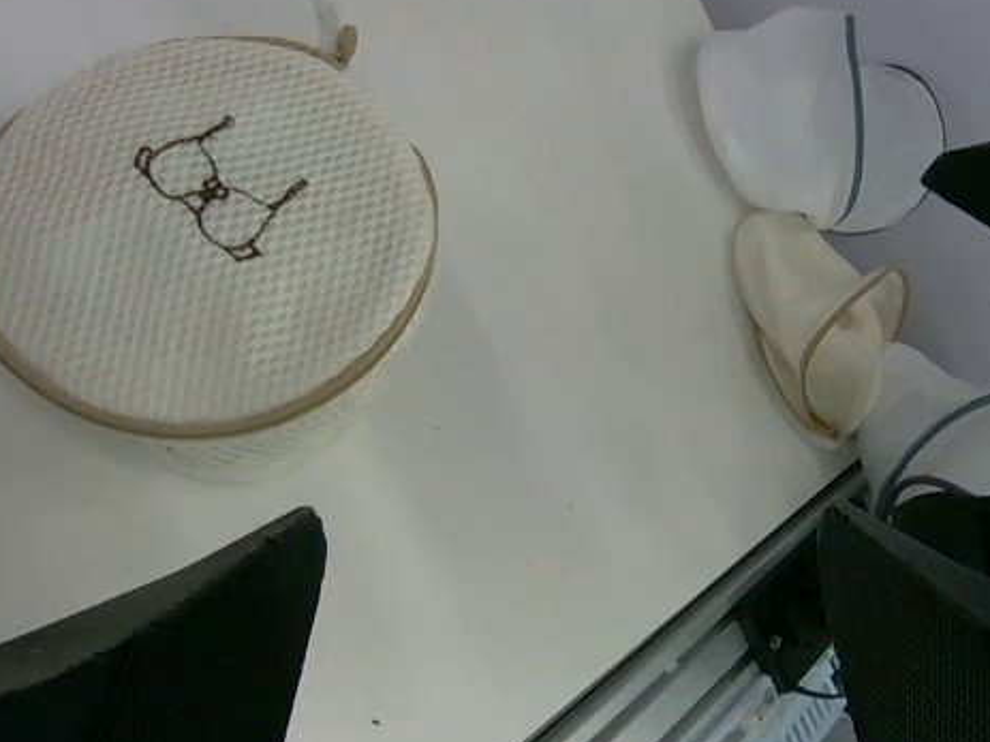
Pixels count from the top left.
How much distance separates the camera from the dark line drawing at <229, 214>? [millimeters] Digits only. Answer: 283
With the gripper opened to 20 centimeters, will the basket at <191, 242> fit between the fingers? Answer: yes
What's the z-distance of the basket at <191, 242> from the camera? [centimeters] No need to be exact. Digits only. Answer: 28
